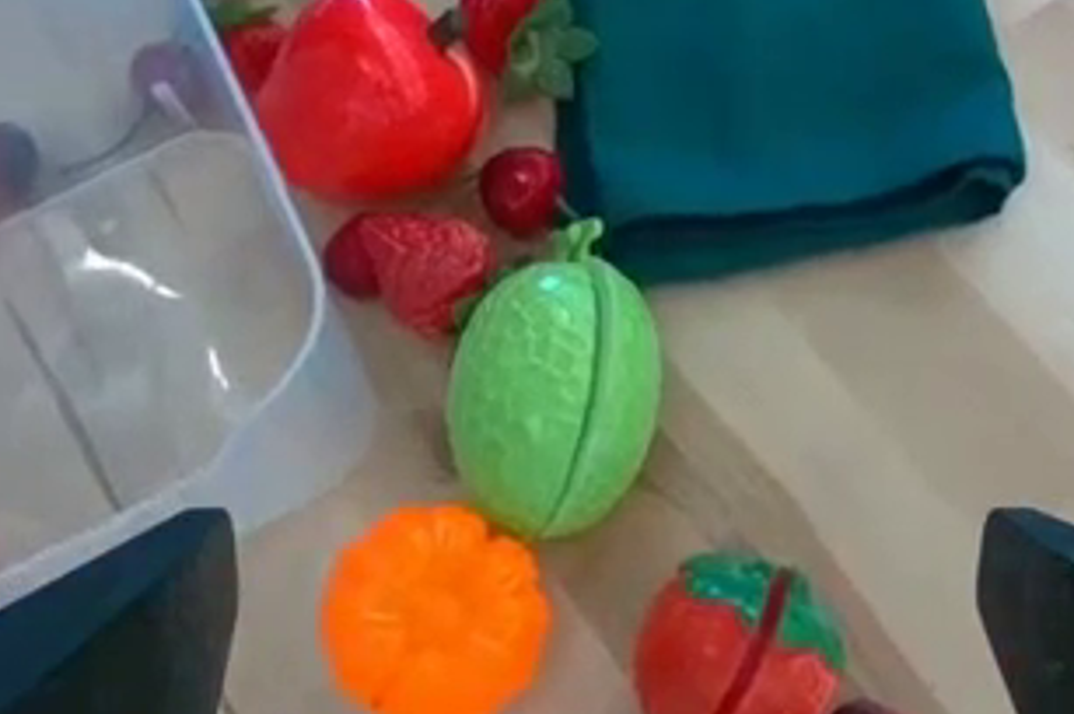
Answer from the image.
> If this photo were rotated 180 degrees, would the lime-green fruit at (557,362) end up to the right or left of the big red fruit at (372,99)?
Left
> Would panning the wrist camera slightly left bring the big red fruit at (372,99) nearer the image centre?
Yes
